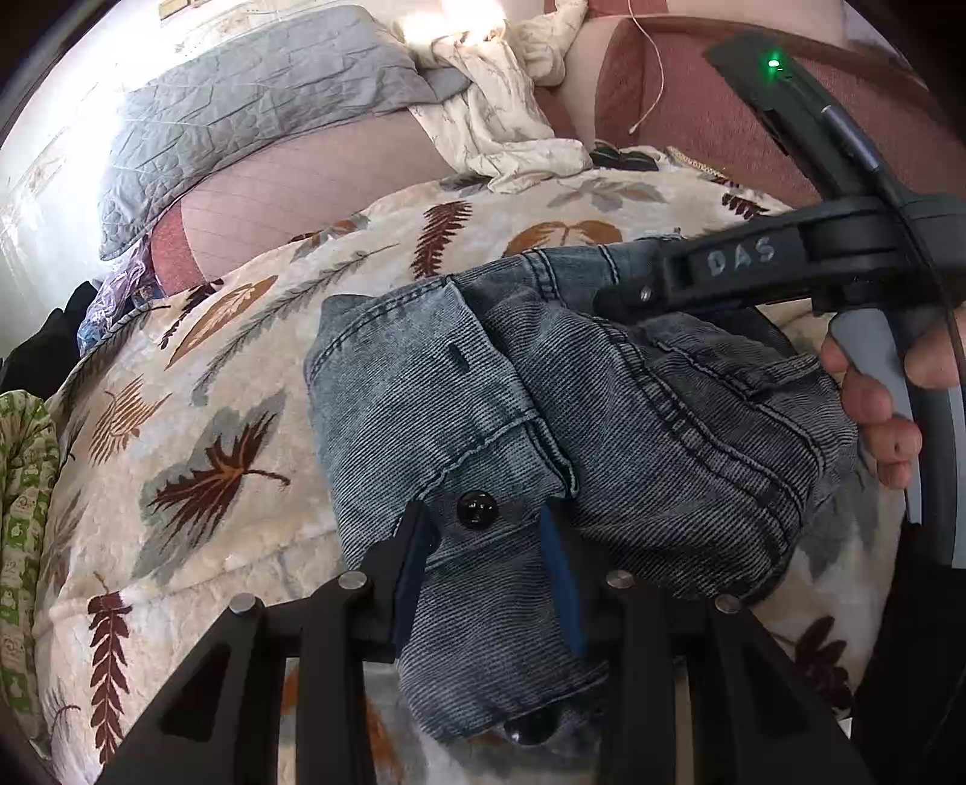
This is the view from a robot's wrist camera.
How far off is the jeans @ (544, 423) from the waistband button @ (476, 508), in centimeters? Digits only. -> 3.3
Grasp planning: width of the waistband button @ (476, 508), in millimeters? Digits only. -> 13
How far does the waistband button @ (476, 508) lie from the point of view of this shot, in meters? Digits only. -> 0.110
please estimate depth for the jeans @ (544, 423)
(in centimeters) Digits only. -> 11.1
